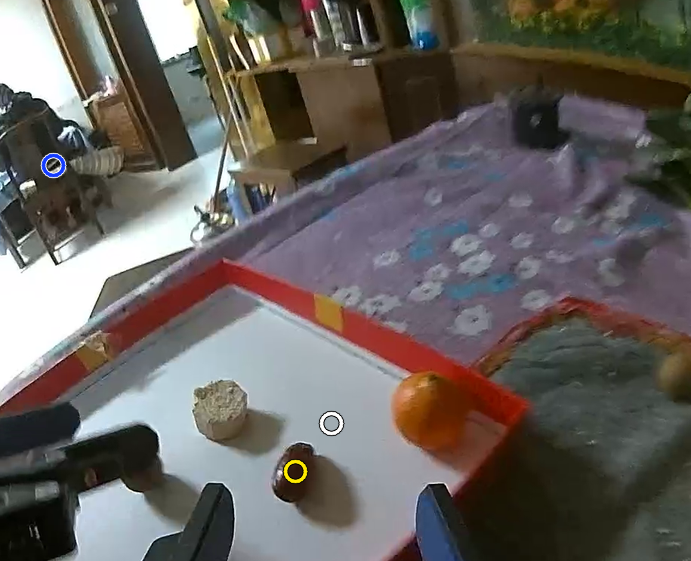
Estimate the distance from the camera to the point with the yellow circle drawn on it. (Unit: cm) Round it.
About 18 centimeters.
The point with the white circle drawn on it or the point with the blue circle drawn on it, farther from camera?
The point with the blue circle drawn on it is farther.
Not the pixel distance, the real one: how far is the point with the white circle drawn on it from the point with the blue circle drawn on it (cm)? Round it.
The distance is about 319 centimeters.
